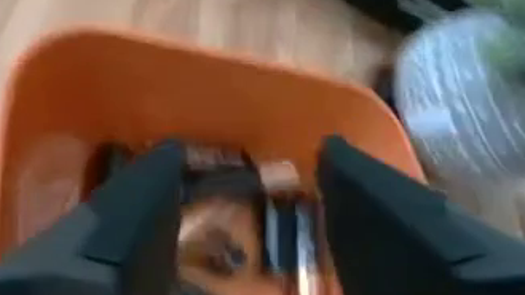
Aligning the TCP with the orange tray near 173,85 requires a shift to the left.
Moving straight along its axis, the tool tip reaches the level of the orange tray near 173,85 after eight centimetres.
